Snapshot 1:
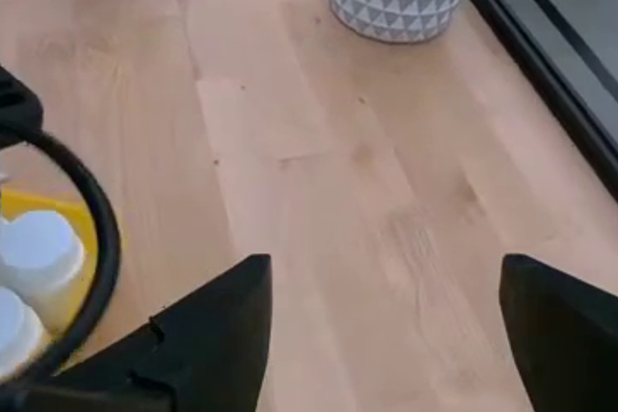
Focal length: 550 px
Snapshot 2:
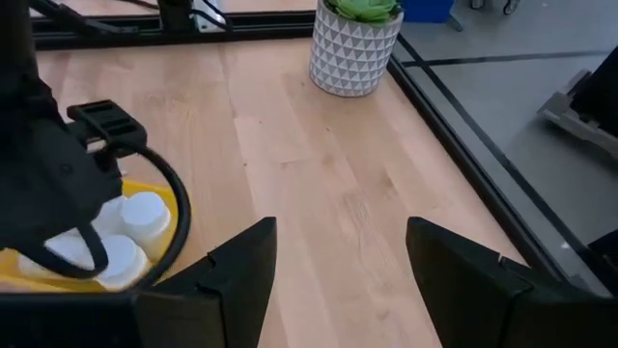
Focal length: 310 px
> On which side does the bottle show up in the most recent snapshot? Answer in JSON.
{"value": "left"}
